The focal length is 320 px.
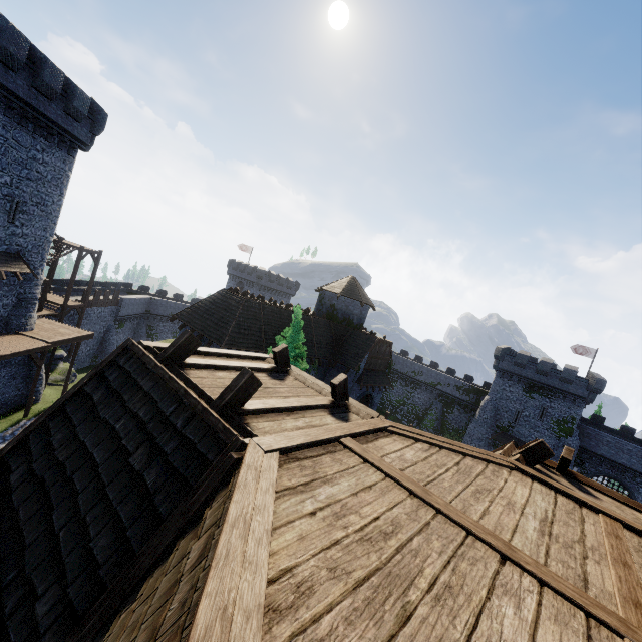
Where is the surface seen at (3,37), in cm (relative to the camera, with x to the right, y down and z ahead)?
(-1536, -1371, 1553)

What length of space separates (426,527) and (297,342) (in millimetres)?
18577

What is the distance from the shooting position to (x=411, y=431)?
5.14 meters

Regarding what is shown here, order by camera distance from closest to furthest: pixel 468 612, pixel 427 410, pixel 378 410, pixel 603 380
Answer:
1. pixel 468 612
2. pixel 603 380
3. pixel 427 410
4. pixel 378 410

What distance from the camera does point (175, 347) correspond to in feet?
15.1

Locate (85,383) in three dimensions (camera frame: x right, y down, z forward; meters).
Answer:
(-3.33, 0.89, 4.54)

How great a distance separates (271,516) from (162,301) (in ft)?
185

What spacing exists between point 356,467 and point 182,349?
2.95m

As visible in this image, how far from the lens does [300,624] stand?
1636 mm

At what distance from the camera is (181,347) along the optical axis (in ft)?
15.3

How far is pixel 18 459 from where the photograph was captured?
3980 mm

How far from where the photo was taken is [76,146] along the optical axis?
22.7m

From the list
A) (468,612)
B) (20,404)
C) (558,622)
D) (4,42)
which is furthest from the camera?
(20,404)

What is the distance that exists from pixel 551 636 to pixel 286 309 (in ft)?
80.1

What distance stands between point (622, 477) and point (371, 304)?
36.4 metres

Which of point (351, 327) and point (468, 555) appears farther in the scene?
point (351, 327)

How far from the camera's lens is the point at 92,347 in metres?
40.3

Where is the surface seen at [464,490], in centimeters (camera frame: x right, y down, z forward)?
(173, 203, 385)

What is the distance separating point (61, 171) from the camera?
22.6 m

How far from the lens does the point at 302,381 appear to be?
609 cm

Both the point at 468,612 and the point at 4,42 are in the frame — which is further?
the point at 4,42

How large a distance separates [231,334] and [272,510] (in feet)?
63.5

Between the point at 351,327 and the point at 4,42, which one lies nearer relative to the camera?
the point at 4,42
